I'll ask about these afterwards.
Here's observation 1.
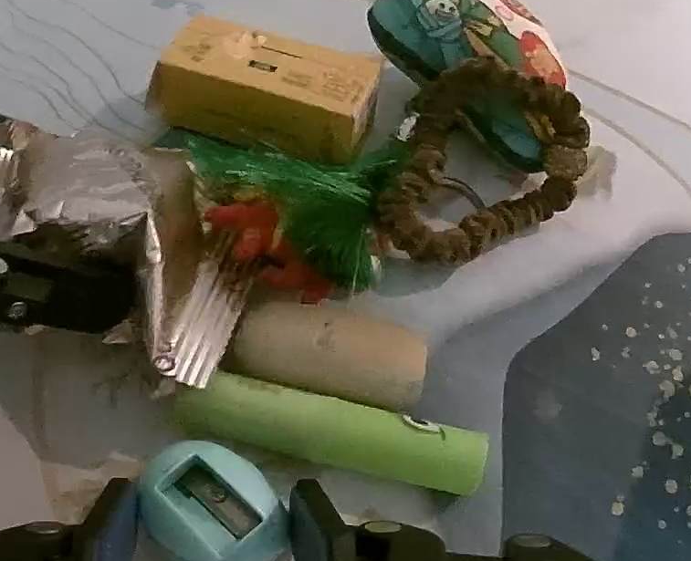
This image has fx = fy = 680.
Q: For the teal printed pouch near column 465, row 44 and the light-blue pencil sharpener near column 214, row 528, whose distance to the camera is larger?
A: teal printed pouch
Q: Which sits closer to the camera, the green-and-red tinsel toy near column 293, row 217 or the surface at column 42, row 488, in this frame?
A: surface at column 42, row 488
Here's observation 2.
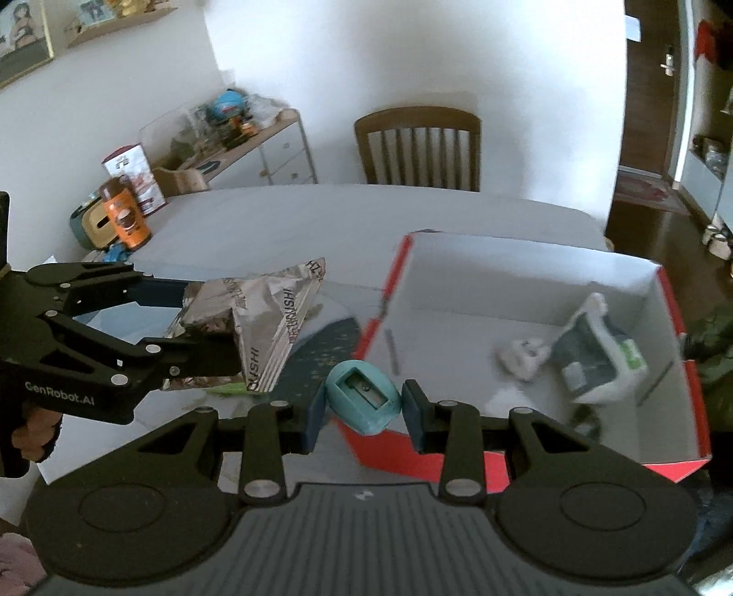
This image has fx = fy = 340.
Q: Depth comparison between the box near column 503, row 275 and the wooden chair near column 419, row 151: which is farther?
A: wooden chair
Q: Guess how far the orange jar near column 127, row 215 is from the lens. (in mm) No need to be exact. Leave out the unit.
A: 649
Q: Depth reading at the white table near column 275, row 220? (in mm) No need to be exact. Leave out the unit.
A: 637
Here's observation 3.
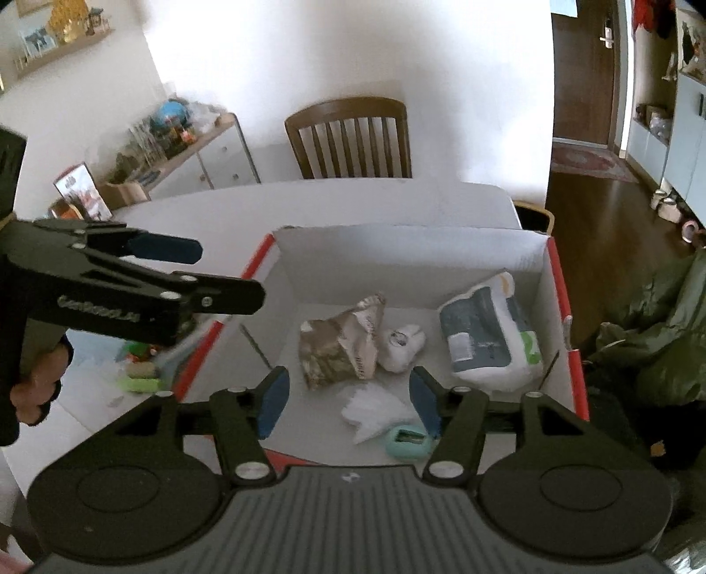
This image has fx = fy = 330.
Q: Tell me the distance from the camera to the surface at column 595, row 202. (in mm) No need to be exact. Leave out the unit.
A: 1540
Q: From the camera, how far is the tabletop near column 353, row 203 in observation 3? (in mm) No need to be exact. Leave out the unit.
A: 529
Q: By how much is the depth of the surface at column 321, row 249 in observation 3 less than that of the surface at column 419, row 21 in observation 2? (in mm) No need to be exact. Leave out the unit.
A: 489
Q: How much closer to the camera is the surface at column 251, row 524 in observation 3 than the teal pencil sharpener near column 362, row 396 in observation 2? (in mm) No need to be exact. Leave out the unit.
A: 78
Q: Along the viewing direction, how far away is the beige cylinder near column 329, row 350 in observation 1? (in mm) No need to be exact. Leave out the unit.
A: 174
